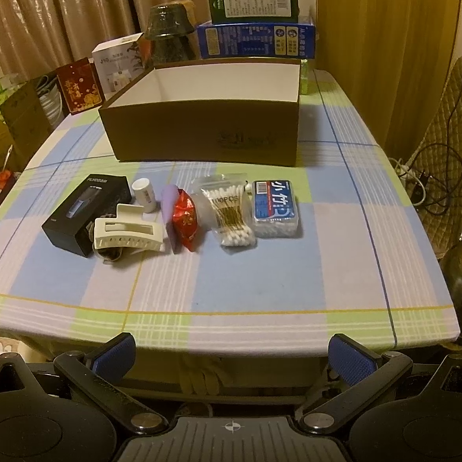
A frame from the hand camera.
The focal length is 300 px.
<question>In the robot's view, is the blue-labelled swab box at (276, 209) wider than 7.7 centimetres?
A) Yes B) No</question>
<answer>B</answer>
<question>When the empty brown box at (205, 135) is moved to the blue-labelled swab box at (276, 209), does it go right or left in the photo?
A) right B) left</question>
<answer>A</answer>
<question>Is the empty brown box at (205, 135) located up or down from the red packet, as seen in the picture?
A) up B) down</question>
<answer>A</answer>
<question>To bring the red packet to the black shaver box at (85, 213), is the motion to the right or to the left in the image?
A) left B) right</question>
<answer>A</answer>
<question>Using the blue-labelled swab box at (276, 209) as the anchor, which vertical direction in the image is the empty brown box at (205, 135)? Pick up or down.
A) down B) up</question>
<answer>B</answer>
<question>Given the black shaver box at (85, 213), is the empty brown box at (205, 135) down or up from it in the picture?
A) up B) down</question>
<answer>A</answer>
